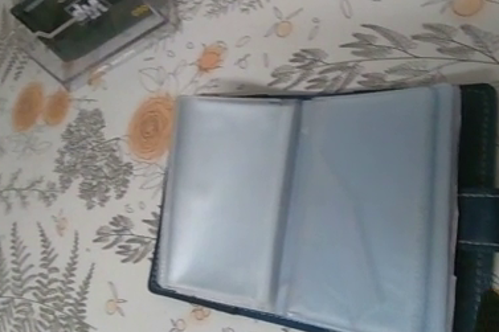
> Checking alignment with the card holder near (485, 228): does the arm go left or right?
right
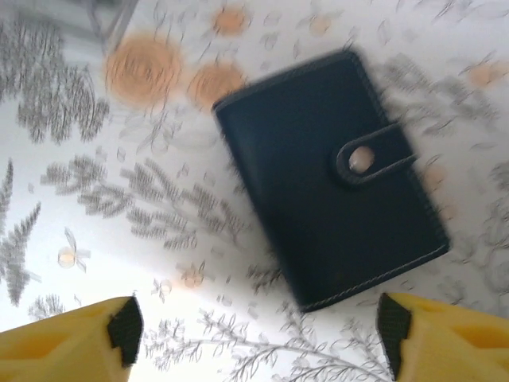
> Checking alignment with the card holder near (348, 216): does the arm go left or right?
right
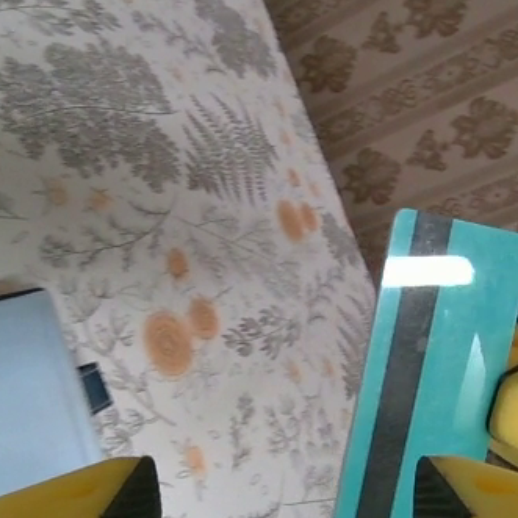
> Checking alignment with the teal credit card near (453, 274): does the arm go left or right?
right
